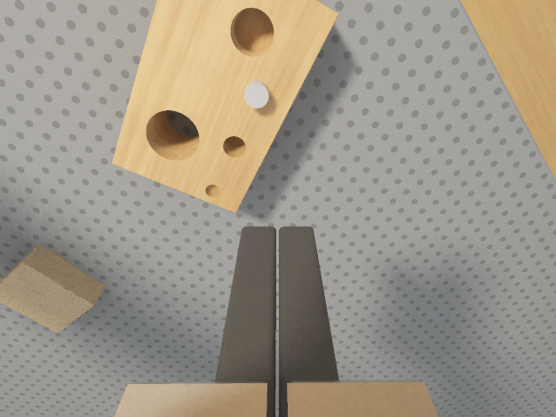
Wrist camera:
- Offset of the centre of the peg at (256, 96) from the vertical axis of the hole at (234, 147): 3.9 centimetres
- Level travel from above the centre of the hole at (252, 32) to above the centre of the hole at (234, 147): 7.0 centimetres
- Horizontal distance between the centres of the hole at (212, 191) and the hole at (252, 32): 10.6 centimetres
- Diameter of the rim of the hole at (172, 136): 3.4 centimetres
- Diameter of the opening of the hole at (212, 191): 1.0 centimetres
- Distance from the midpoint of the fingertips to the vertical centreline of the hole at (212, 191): 7.6 centimetres
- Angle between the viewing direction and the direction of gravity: 32°
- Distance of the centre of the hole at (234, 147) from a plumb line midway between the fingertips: 3.9 centimetres
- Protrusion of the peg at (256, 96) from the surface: 1.0 centimetres
